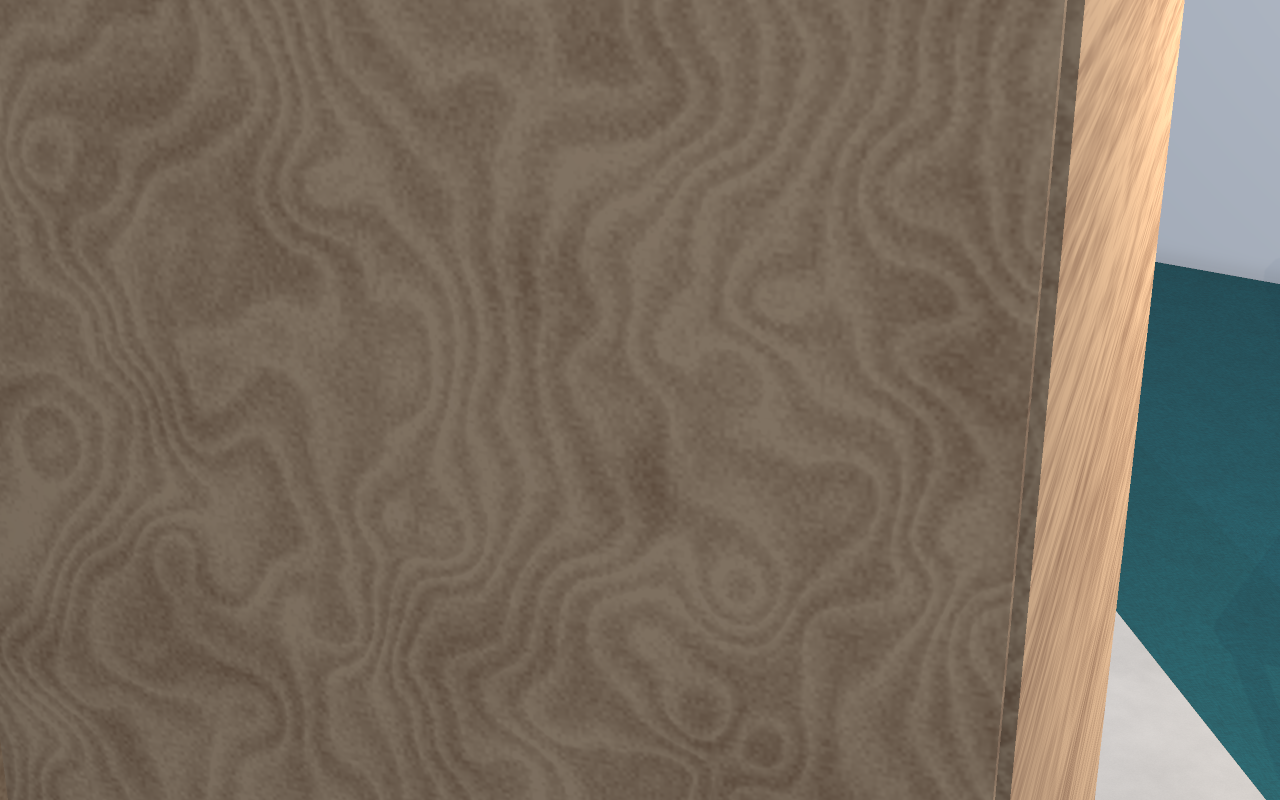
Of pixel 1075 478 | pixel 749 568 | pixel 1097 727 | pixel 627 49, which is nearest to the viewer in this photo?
pixel 627 49

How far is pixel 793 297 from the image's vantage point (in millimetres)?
441

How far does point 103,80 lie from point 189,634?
146 mm

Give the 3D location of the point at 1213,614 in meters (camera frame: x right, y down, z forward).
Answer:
(0.784, 0.293, 2.772)

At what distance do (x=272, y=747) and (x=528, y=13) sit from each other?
21.2 cm

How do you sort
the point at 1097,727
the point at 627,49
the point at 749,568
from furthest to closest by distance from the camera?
1. the point at 1097,727
2. the point at 749,568
3. the point at 627,49

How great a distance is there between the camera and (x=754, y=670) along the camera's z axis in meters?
0.478

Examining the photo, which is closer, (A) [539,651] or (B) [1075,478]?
(A) [539,651]

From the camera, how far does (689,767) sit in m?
0.494

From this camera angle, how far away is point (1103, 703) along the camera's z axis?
910 millimetres

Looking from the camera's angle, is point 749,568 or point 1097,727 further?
point 1097,727

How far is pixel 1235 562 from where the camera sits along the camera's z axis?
2.918 metres

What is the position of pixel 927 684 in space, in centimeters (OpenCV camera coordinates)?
(6.6, 6.5, 46.5)

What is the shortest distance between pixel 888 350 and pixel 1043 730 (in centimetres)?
16.4

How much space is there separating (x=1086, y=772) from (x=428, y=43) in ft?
1.665

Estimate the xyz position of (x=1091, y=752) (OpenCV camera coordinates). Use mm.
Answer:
(190, 149, 855)

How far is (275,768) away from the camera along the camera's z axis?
534mm

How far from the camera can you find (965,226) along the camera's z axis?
423 mm

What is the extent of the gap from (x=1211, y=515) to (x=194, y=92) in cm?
277.9

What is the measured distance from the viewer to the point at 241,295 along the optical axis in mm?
484

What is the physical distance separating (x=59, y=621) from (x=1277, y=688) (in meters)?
2.290

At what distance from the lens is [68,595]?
0.534 meters

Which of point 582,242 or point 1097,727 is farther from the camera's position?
point 1097,727
